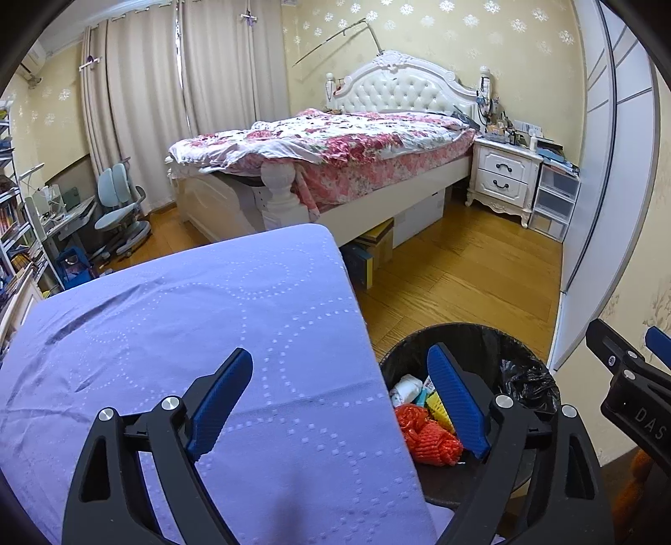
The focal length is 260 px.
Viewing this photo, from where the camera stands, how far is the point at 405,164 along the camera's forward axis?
3.404 ft

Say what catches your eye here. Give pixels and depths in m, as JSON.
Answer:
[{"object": "lilac-clothed table", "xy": [188, 335], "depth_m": 0.217}]

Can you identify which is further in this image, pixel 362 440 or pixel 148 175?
pixel 148 175

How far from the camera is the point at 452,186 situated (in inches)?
74.48

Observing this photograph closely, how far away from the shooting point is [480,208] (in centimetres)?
174.5

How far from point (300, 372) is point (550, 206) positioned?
2.033 metres

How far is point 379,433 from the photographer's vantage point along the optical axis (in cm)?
14.0

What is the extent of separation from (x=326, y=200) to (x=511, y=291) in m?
0.966

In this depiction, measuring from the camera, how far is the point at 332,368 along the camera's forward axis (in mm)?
182

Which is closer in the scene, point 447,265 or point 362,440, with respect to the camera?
point 362,440

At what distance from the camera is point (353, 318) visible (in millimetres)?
217

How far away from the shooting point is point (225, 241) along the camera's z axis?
1.158 feet

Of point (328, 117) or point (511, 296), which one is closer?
point (511, 296)

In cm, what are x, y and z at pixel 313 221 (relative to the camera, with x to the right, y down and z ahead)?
(-7.0, -17.4, 73.0)

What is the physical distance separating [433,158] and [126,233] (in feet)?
8.469

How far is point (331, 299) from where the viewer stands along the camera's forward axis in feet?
0.777

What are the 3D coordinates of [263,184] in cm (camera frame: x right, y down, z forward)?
(-20.4, -27.0, 65.6)

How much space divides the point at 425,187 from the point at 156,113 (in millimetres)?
2663
